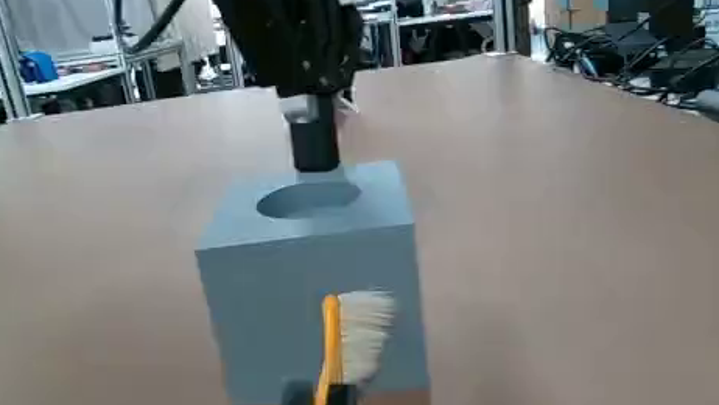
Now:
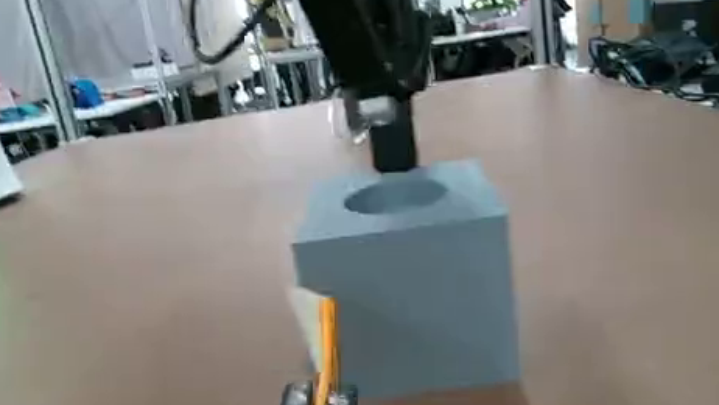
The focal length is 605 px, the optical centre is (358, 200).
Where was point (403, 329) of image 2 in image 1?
[311, 336]
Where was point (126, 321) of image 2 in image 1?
[48, 316]
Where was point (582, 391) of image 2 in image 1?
[488, 398]
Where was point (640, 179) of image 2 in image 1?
[577, 176]
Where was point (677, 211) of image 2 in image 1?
[607, 210]
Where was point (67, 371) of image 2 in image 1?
out of view
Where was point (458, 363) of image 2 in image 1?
hidden
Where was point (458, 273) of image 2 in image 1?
[364, 281]
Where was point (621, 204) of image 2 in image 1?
[555, 202]
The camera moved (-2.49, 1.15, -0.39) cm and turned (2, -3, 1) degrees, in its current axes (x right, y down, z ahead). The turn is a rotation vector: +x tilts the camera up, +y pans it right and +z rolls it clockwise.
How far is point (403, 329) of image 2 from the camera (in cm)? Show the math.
In image 1: (311, 336)
Lens distortion: small
Without the rotation = (311, 336) rotated by (-2, 3, -1) degrees = (345, 359)
Parallax in x = 345 - 403 = -58 px
Pixels from centre = 345 - 358 = -13 px
Depth = (focal length × move right - pixels from centre × move ahead) / parallax = (605 × (-2.49) - (-13) × (-0.39)) / (-58) = (-1506.45 - 5.07) / (-58) = -1511.52 / (-58) = 26.1 cm
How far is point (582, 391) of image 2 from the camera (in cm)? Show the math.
In image 1: (488, 398)
Lens distortion: small
Without the rotation = (488, 398) rotated by (-2, 3, -1) degrees = (527, 422)
Parallax in x = 527 - 582 = -55 px
Pixels from centre = 527 - 358 = 169 px
Depth = (focal length × move right - pixels from centre × move ahead) / parallax = (605 × (-2.49) - 169 × (-0.39)) / (-55) = (-1506.45 - (-65.91)) / (-55) = -1440.54 / (-55) = 26.2 cm
